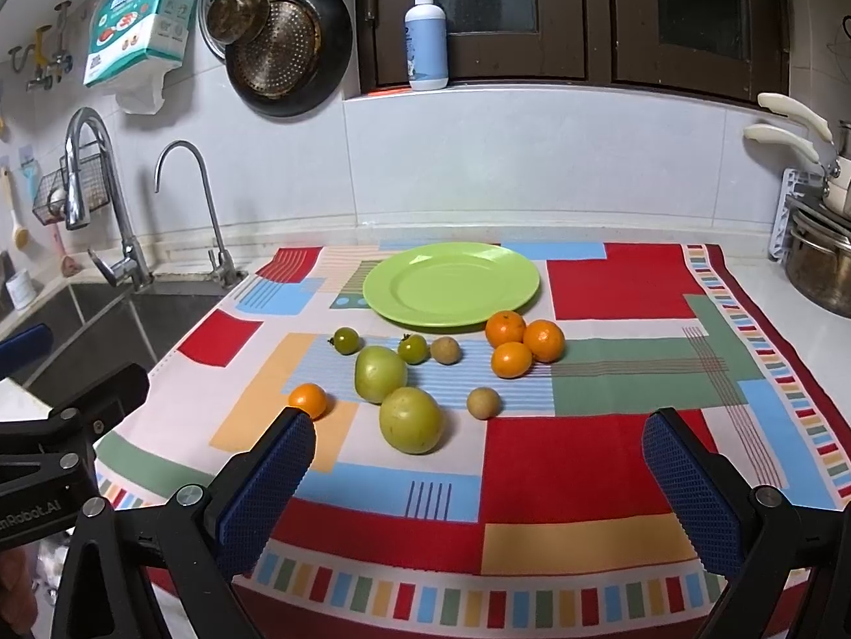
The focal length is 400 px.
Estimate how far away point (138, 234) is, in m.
0.662
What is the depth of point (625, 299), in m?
0.471
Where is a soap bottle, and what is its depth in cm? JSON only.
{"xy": [427, 39], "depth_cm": 48.6}
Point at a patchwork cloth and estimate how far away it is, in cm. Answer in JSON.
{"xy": [603, 467], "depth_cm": 26.3}
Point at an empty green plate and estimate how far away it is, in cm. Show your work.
Position in the image: (453, 285)
Endpoints: (362, 290), (540, 280)
Span in the image = √((540 − 362)² + (290 − 280)²) = 178 px
Real span ≈ 21.8 cm
Depth = focal length × real span ÷ span in the image = 400 × 21.8 ÷ 178 = 49.0 cm
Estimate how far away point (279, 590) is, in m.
0.174
